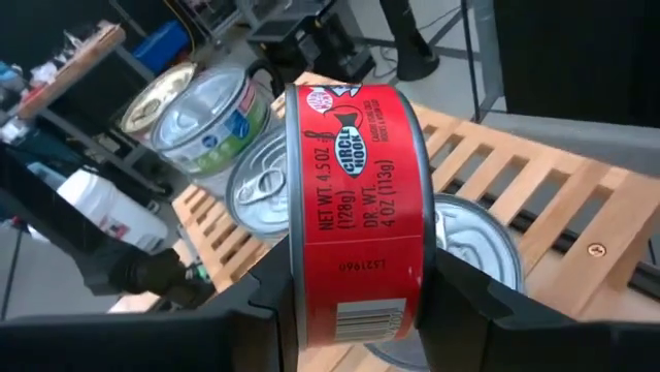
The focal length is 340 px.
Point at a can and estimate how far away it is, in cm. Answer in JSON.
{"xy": [358, 181], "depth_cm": 7.8}
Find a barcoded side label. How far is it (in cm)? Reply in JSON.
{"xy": [369, 319], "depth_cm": 8.4}
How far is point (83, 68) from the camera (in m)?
1.82
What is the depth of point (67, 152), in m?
2.07
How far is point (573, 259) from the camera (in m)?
0.18
